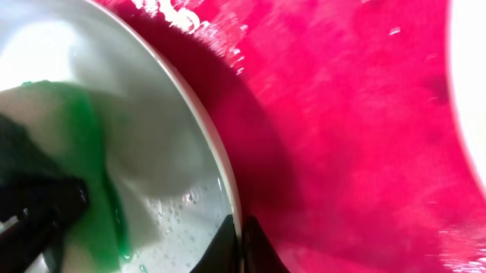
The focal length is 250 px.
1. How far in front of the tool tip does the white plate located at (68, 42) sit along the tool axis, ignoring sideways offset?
4.3 centimeters.
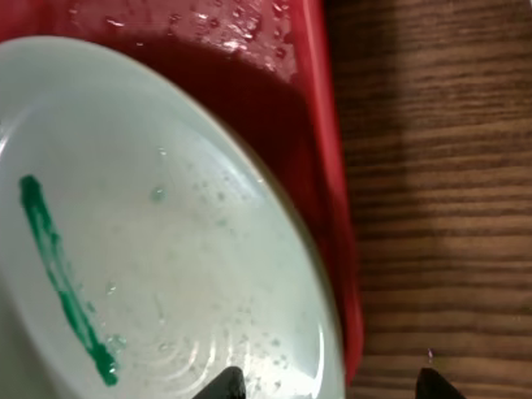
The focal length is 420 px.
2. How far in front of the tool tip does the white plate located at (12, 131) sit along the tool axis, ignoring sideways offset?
7.9 centimeters.
